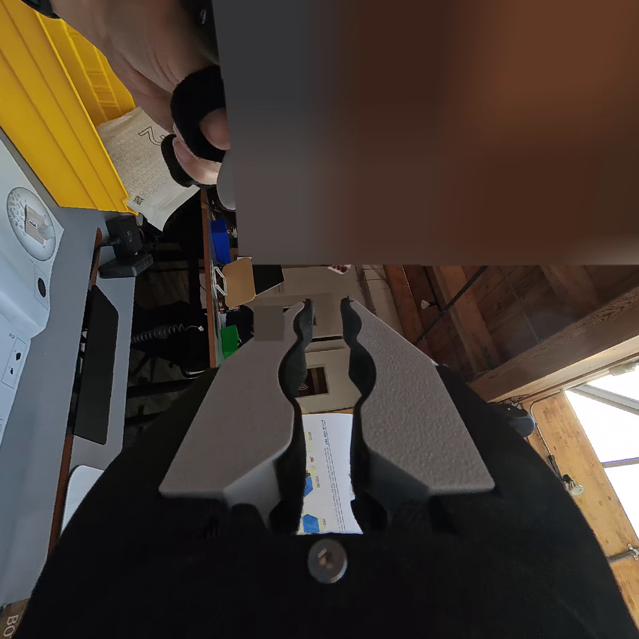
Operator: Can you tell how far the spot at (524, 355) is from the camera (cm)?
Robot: approx. 235.2 cm
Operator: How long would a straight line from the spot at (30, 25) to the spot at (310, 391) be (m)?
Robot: approx. 4.819 m
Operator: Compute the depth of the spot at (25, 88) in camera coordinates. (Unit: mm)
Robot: approx. 372 mm
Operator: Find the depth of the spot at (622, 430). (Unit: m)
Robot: approx. 2.990 m
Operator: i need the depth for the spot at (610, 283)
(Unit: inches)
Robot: approx. 88.9 in
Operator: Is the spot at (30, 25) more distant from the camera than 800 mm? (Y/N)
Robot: N
